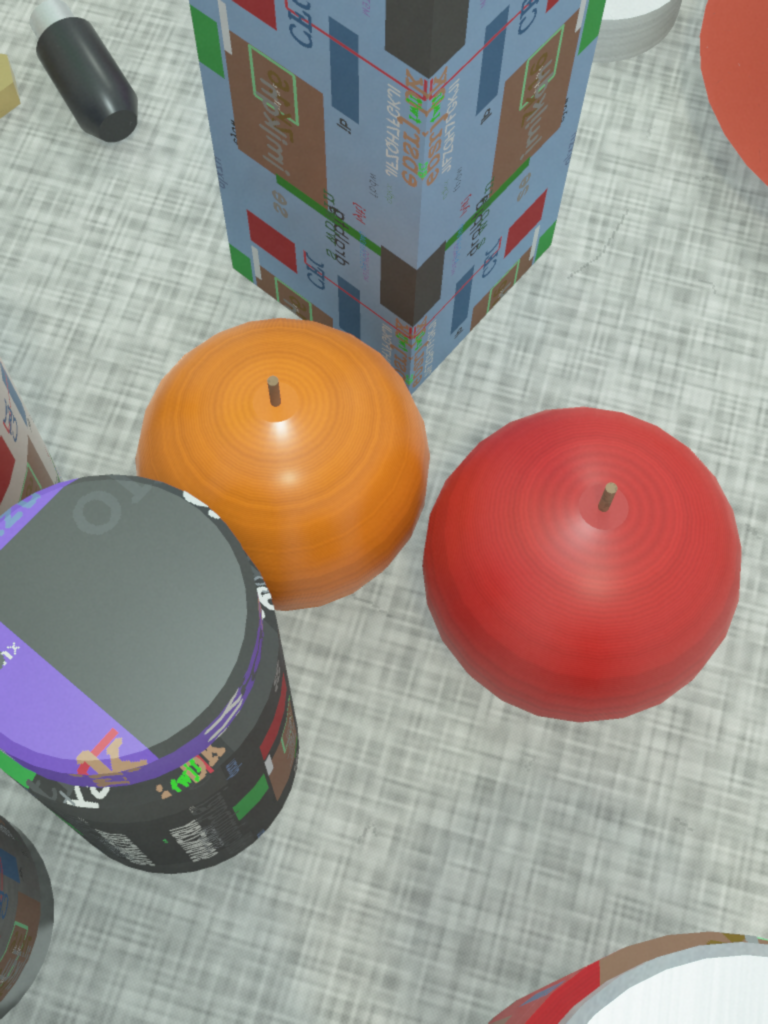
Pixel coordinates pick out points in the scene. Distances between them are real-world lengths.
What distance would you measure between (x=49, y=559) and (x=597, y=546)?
0.117m

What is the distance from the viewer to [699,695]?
34.7cm

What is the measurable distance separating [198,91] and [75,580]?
0.770 ft

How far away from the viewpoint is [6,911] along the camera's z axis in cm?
28.0

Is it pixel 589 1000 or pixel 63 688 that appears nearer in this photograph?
pixel 589 1000

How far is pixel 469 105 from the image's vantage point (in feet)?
0.924

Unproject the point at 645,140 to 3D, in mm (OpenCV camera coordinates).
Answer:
(82, -117, 416)

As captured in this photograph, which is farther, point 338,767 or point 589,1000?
point 338,767

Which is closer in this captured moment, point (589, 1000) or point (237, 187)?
point (589, 1000)

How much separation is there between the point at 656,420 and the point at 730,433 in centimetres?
2.1

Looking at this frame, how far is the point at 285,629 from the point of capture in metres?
0.352

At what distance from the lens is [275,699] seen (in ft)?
0.855

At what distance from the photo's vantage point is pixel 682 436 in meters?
0.376

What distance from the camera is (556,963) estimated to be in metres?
0.320

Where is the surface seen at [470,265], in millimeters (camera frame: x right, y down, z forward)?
(23, -65, 349)

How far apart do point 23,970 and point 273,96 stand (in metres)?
0.208

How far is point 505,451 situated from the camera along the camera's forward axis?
0.305m

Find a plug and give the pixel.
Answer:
[84,72]
